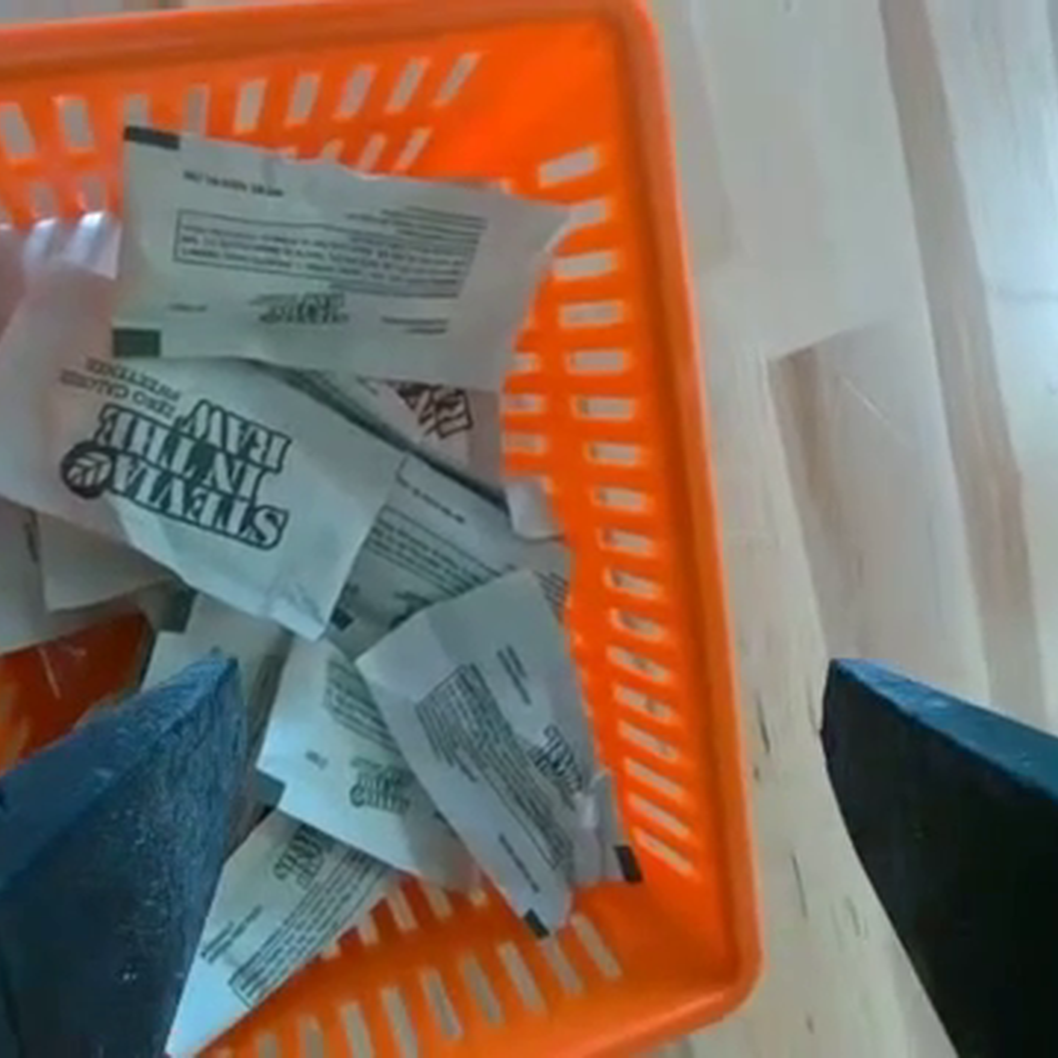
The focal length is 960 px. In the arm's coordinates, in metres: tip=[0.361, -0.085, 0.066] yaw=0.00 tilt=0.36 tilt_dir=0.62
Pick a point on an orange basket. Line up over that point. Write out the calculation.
Orange basket: pixel (677, 530)
Spot straight below the gripper: (428, 600)
Offset right in the picture ≈ 0.031 m
Offset up in the picture ≈ 0.014 m
Picture right, in the arm's axes = (cos(yaw), sin(yaw)) = (cos(0.00), sin(0.00)) = (1.000, 0.000)
Picture up, in the arm's axes = (-sin(yaw), cos(yaw)) = (0.000, 1.000)
Move = offset right × picture right + offset up × picture up = 0.031 × (1.000, 0.000) + 0.014 × (0.000, 1.000) = (0.031, 0.014) m
New position = tip + move = (0.361, -0.085) + (0.031, 0.014) = (0.392, -0.071) m
Length of the move = √(0.031² + 0.014²) = 0.034 m
Already lined up (within 0.02 m)? 0.034 ≥ 0.02, so no
